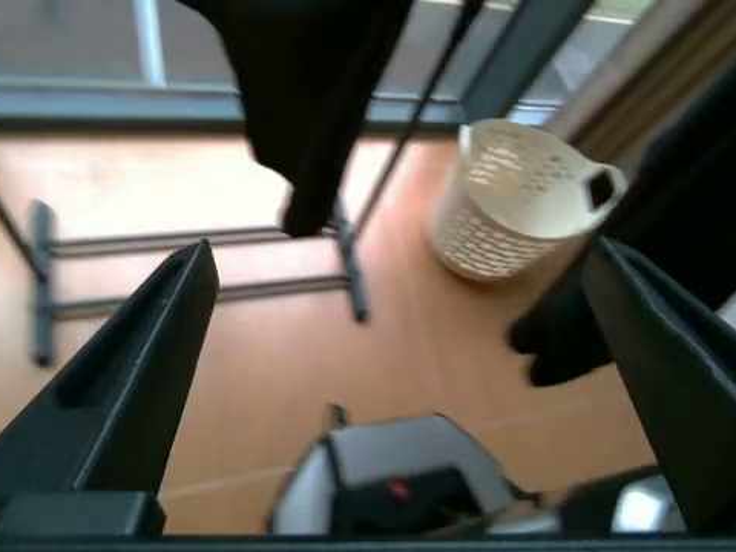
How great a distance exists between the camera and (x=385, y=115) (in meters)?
1.70

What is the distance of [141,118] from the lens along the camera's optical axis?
1.44 meters

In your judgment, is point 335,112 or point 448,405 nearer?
point 335,112

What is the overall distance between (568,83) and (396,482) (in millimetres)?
1565

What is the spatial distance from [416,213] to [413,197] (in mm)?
63

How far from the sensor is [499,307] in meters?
1.53

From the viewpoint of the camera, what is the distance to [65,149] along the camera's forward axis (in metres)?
1.37

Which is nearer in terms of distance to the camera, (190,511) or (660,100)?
(190,511)

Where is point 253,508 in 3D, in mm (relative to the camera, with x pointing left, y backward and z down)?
(261, -1134, 533)

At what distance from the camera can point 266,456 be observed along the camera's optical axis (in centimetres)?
118.7

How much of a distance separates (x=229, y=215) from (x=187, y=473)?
0.69 metres

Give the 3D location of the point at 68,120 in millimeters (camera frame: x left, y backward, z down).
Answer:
(837, -1378, -435)

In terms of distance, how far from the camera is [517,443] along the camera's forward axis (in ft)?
4.49

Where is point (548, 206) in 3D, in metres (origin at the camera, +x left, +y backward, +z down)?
(-0.566, -1.562, -0.220)

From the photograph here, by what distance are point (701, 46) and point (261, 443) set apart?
1483 millimetres

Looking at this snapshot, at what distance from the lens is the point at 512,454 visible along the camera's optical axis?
1350 mm

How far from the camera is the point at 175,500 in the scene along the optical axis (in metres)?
1.09

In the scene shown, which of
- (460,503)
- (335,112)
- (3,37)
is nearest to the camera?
(335,112)

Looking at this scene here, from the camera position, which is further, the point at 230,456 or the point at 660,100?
the point at 660,100

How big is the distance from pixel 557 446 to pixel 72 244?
1405mm

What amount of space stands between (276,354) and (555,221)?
928 millimetres

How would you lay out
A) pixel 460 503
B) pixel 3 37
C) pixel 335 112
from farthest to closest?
pixel 3 37 > pixel 460 503 > pixel 335 112

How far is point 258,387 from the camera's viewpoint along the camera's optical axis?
1.25m
